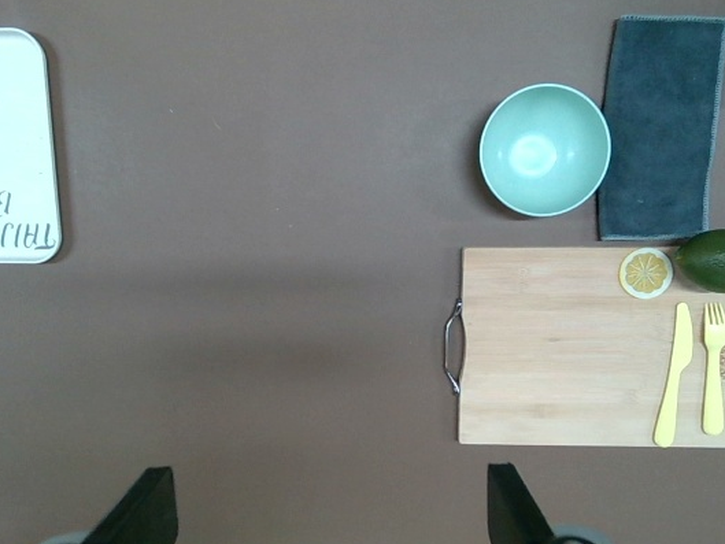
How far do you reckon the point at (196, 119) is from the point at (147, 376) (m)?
approx. 0.315 metres
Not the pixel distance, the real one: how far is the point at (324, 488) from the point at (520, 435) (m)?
approx. 0.251 metres
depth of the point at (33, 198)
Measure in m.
approx. 0.626 metres
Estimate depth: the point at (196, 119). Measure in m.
approx. 0.606 metres
